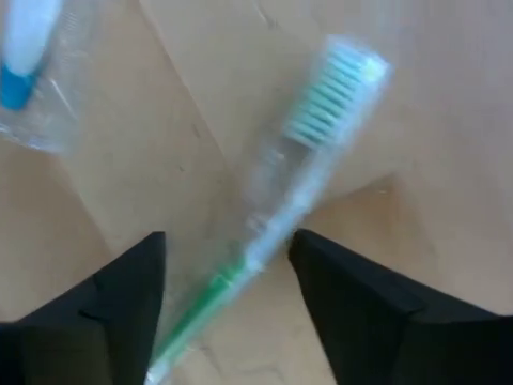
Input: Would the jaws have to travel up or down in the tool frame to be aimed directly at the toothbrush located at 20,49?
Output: Up
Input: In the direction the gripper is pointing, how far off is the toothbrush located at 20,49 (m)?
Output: 0.009 m
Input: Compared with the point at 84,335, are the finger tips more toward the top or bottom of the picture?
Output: Top
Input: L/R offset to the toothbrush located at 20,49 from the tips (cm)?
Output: Left 6.2 cm
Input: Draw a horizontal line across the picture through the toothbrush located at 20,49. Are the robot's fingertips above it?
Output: No
